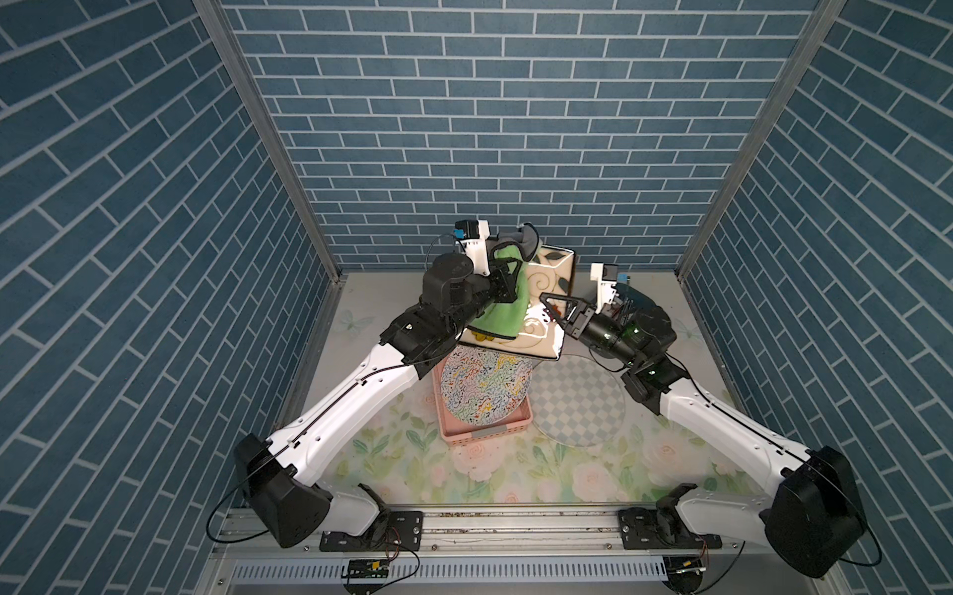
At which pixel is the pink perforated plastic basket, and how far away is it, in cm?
(451, 430), 88.3 cm
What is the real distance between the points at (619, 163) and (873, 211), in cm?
51.3
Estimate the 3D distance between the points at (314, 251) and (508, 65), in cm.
78.5
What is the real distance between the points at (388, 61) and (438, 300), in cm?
62.3
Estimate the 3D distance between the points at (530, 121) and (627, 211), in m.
0.40
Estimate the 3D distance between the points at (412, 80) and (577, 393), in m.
0.85
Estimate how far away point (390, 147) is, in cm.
93.6
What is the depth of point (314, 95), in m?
0.84
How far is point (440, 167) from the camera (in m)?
0.98
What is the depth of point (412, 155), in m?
0.95
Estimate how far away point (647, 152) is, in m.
0.95
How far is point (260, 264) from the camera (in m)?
0.88
